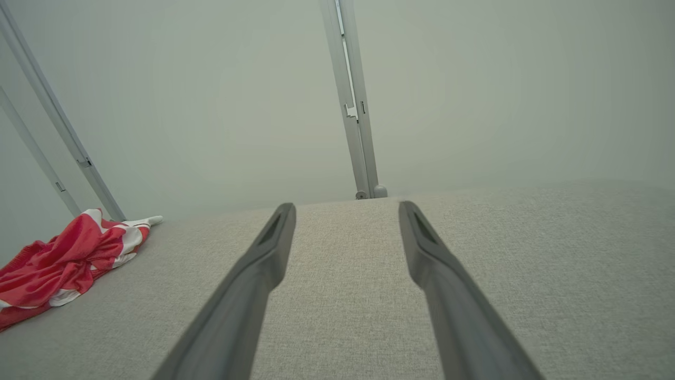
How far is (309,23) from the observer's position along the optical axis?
2.125ft

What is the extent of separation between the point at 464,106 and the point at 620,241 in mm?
483

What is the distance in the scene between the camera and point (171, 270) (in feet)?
1.308

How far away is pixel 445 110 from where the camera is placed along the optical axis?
26.94 inches

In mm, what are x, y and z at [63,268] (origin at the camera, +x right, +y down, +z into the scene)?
(-441, 126, 401)

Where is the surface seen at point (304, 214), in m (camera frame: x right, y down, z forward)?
(-0.059, 0.045, 0.483)

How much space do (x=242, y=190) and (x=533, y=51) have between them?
90.0 centimetres

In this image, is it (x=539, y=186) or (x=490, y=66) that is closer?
(x=539, y=186)

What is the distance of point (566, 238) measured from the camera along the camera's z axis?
0.967ft

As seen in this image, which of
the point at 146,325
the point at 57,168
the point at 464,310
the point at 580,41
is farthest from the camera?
the point at 57,168

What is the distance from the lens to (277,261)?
8.7cm

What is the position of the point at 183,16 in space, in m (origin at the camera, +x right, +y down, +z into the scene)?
(-0.412, -0.471, 0.683)

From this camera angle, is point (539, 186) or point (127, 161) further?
point (127, 161)

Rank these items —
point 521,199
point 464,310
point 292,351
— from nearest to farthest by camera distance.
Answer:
1. point 464,310
2. point 292,351
3. point 521,199

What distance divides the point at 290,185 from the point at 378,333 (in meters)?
0.666

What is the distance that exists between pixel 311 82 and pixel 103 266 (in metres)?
0.603

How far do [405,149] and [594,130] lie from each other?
1.532ft

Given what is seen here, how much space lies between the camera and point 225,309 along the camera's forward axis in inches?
2.57

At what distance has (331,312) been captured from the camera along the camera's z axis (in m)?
0.266

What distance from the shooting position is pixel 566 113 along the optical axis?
628 millimetres

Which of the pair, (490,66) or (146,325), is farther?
(490,66)

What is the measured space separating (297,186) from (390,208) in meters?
0.471

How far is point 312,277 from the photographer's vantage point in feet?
1.038
